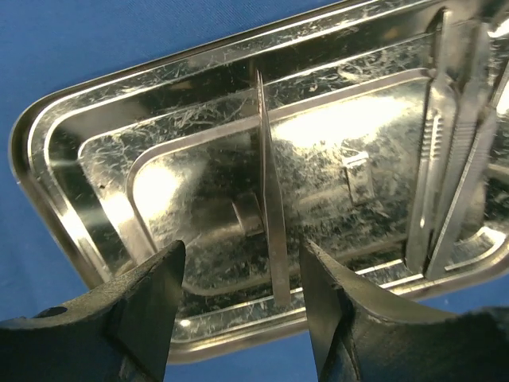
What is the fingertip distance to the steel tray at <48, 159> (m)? 0.099
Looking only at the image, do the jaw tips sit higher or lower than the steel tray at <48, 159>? lower
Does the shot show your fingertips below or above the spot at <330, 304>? above
